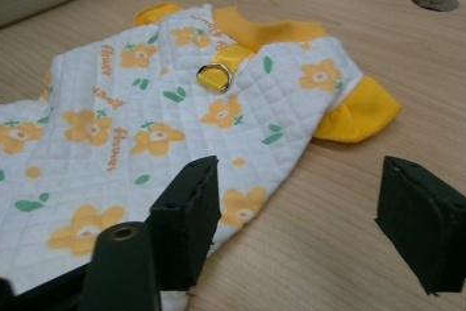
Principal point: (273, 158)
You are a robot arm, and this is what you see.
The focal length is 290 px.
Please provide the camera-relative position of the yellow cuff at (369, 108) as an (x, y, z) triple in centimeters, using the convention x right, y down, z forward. [5.9, -3.1, 17.6]
